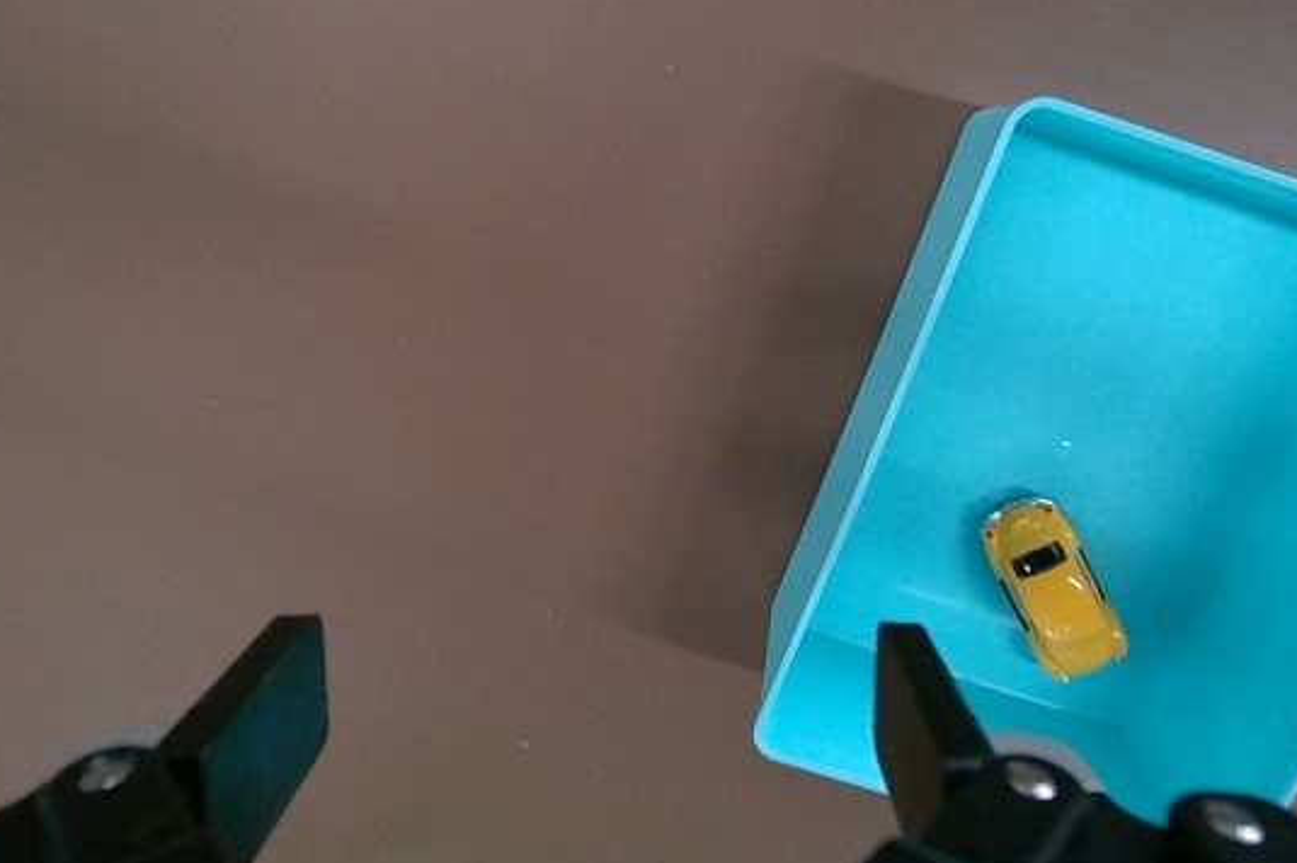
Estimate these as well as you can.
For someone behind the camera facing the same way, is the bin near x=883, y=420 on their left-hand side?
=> no
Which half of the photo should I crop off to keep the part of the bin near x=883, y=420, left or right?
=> left
